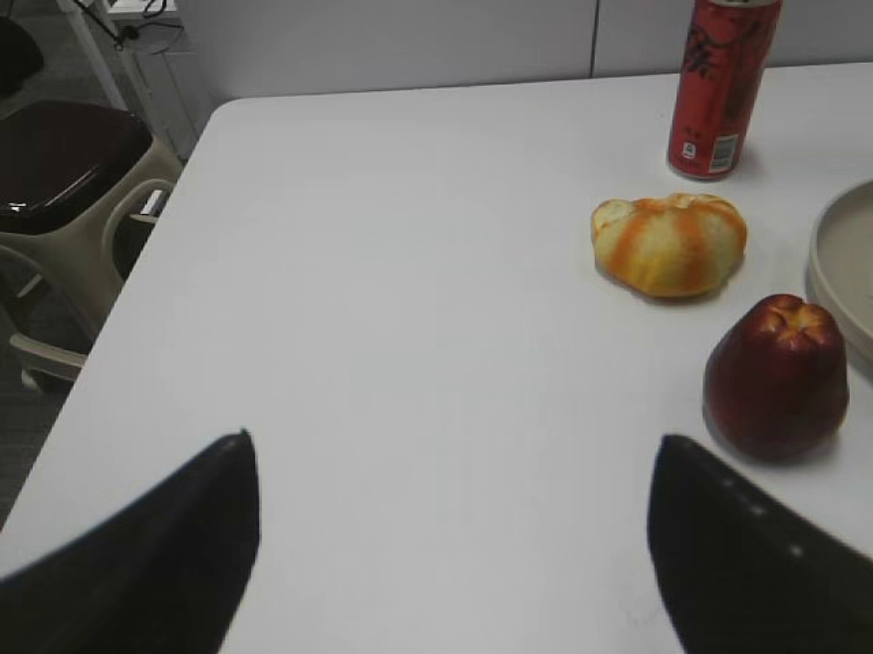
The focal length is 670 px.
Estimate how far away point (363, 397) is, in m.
0.416
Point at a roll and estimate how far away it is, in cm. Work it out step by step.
Position in the image: (671, 244)
Edge pixels: (593, 254), (747, 241)
Span in pixels = √((747 − 593)² + (254 − 241)²) = 155 px
True span ≈ 9.8 cm
Depth = focal length × true span / span in pixels = 670 × 9.8 / 155 = 42.4 cm
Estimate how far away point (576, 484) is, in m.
0.364
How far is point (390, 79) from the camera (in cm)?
65.2
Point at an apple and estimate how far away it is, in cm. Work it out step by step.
Position in the image: (775, 378)
Edge pixels: (776, 294), (776, 463)
Span in pixels = 463 − 294 = 169 px
True span ≈ 9.1 cm
Depth = focal length × true span / span in pixels = 670 × 9.1 / 169 = 36.1 cm
